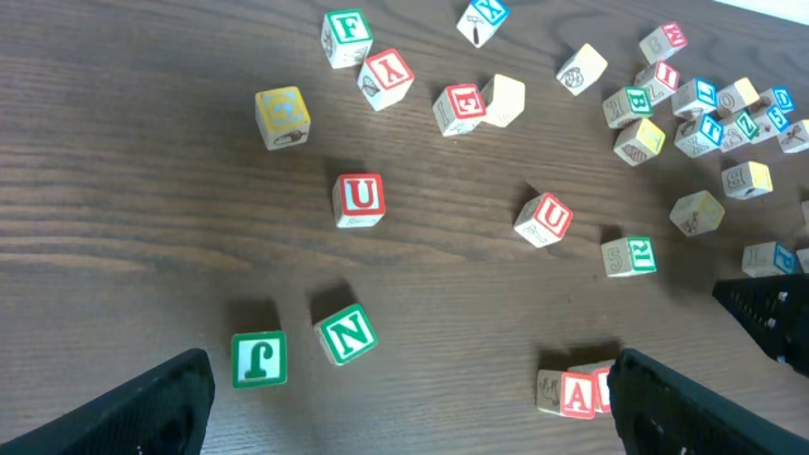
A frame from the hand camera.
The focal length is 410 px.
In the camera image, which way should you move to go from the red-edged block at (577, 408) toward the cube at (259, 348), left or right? left
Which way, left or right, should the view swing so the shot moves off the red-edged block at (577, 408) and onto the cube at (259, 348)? left
